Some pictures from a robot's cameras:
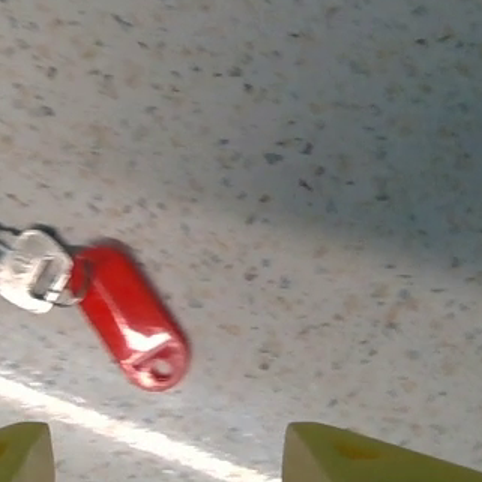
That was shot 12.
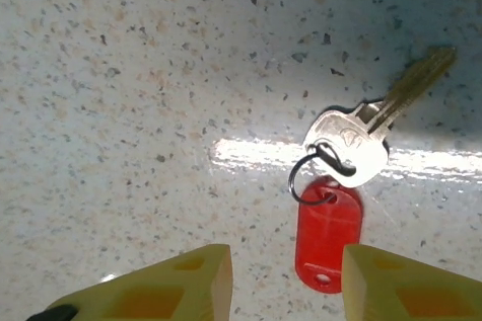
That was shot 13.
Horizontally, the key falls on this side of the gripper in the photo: right
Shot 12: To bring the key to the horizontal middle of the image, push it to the right.
